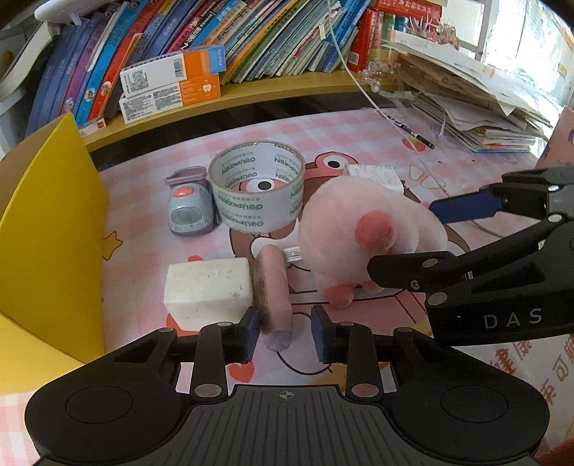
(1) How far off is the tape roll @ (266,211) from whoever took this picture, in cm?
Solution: 20.8 cm, roughly.
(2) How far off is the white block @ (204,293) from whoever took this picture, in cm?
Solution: 14.6 cm, roughly.
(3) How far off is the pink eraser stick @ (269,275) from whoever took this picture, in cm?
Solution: 17.2 cm, roughly.
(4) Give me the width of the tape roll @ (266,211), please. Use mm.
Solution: roughly 73 mm
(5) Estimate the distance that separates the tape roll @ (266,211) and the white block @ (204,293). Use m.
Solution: Roughly 0.088 m.
